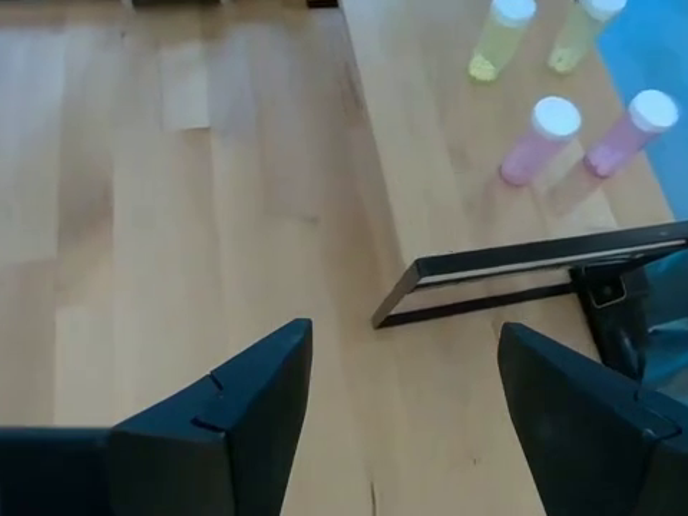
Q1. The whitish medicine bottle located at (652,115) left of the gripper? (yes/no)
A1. No

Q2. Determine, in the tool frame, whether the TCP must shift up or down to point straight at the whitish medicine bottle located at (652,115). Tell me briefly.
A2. Go up.

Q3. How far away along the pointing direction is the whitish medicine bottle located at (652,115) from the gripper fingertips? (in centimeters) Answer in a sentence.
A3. Depth-wise, along the approach, the whitish medicine bottle located at (652,115) lies in front of the fingers by 19.0 cm.

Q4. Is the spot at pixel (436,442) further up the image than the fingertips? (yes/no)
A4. No.

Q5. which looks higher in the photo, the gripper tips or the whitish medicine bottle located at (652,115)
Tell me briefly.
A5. In the photo, the whitish medicine bottle located at (652,115) appears higher than the gripper tips.

